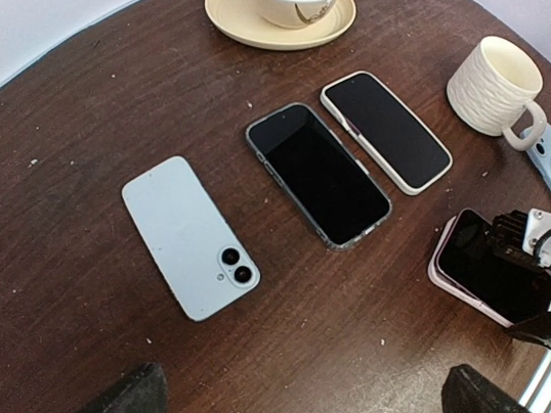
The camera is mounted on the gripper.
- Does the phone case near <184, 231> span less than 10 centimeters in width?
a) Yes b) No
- a
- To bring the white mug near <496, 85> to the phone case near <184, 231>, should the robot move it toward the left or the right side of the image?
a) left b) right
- a
